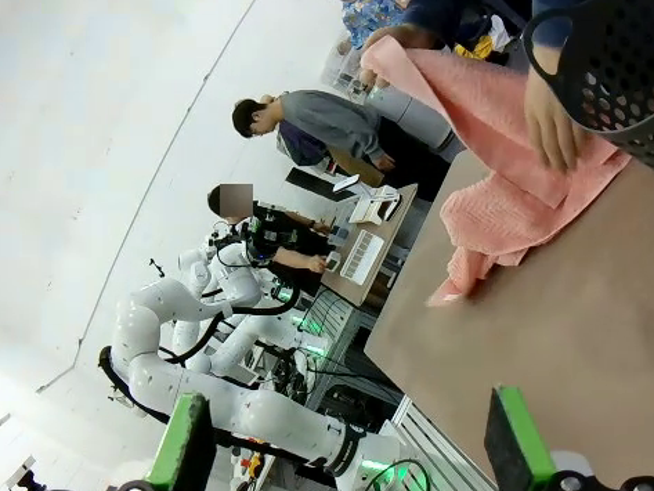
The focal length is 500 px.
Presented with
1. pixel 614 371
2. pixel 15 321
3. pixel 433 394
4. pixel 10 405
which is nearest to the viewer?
pixel 614 371

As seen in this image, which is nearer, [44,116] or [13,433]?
[13,433]

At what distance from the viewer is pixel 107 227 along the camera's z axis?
12.613ft

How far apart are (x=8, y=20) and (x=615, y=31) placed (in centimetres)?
451.5

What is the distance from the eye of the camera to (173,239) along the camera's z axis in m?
3.98

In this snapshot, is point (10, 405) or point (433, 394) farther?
point (10, 405)

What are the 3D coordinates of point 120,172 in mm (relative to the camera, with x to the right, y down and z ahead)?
(-1668, -605, 3805)

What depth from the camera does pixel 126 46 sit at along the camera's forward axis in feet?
12.00

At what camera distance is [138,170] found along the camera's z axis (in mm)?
3837

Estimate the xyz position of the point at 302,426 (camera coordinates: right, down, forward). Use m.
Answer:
(-0.054, 0.392, 1.036)

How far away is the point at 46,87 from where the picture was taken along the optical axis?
11.660 feet

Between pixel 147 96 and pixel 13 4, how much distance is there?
1552 millimetres

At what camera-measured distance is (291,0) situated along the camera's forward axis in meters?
3.88

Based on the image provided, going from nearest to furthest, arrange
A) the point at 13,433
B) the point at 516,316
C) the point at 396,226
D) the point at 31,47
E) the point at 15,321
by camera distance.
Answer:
1. the point at 516,316
2. the point at 396,226
3. the point at 13,433
4. the point at 31,47
5. the point at 15,321

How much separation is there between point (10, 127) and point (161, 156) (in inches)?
54.09

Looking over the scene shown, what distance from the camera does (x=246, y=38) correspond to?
12.646 ft

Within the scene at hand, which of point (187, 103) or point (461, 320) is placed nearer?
point (461, 320)

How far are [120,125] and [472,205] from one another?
3.66m

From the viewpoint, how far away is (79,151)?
370.5 cm

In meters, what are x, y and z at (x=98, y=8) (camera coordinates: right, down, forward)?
(-1.889, -1.980, 3.546)

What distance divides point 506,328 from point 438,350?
0.20 metres

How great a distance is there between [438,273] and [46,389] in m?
3.80

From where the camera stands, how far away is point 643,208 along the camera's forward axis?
1.754 ft
